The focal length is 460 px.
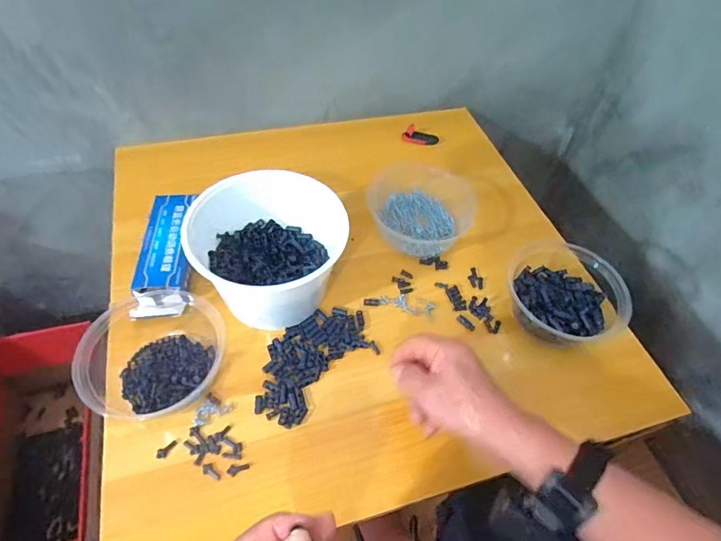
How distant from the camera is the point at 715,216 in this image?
720 millimetres

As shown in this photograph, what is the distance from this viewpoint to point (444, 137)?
2.493ft

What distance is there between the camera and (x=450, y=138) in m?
0.759

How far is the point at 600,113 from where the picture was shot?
85.7cm

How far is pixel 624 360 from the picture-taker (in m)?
0.506

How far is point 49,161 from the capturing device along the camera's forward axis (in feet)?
2.274

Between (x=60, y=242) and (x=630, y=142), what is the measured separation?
1036 millimetres

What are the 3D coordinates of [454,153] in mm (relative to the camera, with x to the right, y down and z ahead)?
(154, -190, 742)

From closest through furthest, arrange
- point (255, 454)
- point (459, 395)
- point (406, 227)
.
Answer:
point (459, 395), point (255, 454), point (406, 227)

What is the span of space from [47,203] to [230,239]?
42.7 cm

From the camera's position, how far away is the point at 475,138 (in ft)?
2.490

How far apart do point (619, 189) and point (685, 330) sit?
284 millimetres

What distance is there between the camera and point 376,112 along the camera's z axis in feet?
2.660

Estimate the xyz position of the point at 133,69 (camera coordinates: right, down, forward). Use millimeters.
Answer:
(-318, -282, 638)

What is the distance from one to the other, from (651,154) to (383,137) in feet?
1.545

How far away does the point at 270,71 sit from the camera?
0.704 metres

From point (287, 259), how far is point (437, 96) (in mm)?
471

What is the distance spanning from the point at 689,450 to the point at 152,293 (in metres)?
0.988

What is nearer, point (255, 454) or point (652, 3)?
point (255, 454)

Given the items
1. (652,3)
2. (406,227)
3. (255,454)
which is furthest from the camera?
(652,3)

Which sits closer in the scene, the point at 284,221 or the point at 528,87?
the point at 284,221

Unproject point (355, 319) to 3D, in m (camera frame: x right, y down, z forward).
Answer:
(-0.006, 0.057, 0.536)

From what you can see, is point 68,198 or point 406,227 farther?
point 68,198
